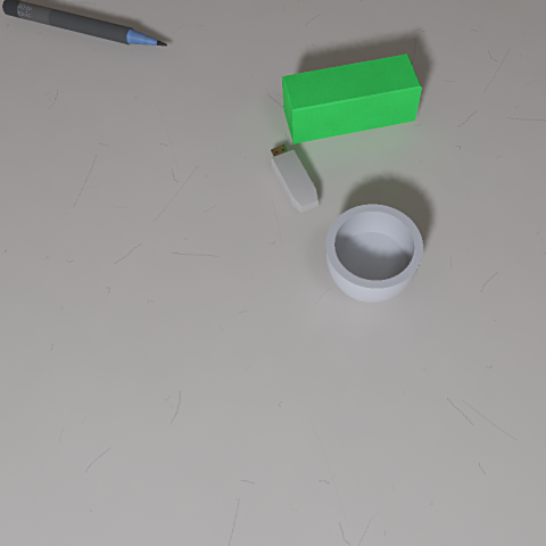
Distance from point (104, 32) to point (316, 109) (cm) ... 14.3 centimeters
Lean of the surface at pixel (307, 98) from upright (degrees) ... 90°
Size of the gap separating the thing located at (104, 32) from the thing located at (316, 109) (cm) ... 8.1 centimeters
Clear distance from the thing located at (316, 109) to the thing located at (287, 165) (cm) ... 0.5 centimeters
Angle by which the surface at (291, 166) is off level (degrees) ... 0°
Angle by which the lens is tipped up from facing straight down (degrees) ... 28°
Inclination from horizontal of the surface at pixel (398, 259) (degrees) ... 0°
